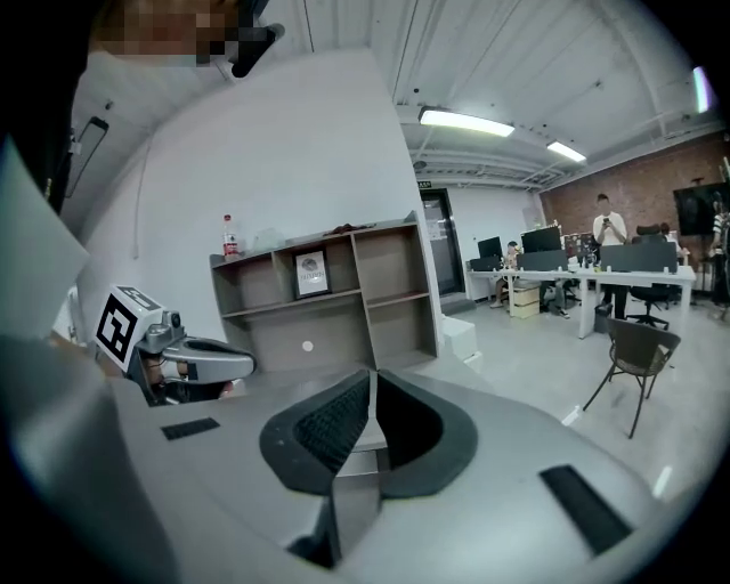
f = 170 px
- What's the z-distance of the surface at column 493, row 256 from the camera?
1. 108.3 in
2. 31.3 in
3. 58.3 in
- 1
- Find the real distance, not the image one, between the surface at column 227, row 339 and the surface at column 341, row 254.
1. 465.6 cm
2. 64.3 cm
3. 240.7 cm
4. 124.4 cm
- 2
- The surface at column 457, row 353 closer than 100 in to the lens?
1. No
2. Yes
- 2
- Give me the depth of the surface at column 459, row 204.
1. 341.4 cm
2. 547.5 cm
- 1
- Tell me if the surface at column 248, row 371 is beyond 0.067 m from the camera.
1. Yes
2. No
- 1
